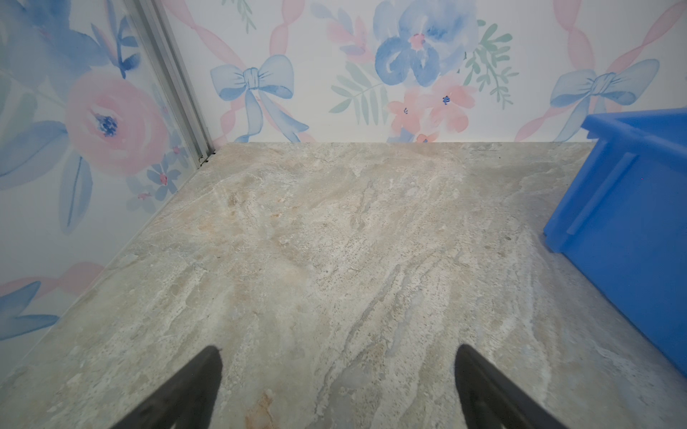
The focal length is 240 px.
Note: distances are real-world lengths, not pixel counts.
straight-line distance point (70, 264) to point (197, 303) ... 0.176 m
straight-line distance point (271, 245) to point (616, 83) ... 0.581 m
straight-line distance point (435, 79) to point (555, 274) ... 0.319 m
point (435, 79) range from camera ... 0.397 m
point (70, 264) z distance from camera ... 0.261 m
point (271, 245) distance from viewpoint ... 0.259 m
